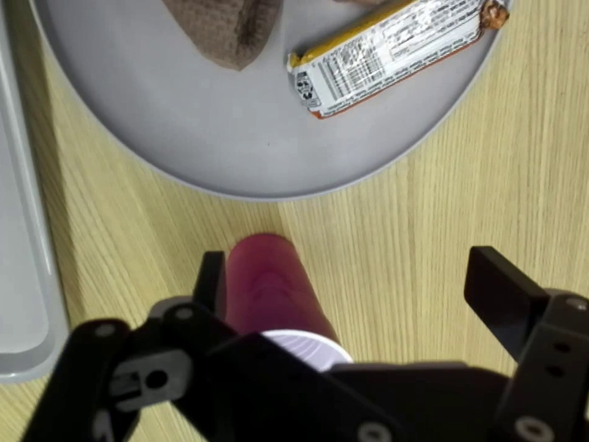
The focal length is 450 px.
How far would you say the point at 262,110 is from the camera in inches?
11.30

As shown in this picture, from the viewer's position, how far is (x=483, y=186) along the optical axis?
1.137ft

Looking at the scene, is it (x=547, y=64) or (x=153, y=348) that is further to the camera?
(x=547, y=64)

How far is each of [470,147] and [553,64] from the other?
0.070 metres

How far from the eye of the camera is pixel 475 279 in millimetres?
157

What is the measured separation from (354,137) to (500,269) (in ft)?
0.593

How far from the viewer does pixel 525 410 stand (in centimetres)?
7.6

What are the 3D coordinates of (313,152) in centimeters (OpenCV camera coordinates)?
(1.2, -4.7, 30.7)

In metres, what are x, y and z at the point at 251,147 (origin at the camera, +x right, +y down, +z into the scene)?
(-0.029, -0.049, 0.299)

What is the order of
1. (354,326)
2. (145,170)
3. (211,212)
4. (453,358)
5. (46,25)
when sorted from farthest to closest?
1. (453,358)
2. (354,326)
3. (211,212)
4. (145,170)
5. (46,25)

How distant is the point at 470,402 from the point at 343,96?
205mm

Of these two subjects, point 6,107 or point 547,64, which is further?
point 547,64

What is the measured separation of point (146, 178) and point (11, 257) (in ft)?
0.397

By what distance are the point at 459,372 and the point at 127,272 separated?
298 mm

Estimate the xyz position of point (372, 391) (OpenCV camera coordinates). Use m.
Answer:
(0.015, 0.033, 0.088)

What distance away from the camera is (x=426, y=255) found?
14.73 inches

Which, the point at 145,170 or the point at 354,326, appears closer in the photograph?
the point at 145,170

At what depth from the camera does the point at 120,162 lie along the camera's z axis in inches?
11.63

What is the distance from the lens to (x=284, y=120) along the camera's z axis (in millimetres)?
293

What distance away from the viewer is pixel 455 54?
27.6 cm

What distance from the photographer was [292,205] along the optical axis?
333 mm

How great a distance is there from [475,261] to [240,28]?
6.36 inches

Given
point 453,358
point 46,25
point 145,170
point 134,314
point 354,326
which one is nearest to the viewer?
point 46,25
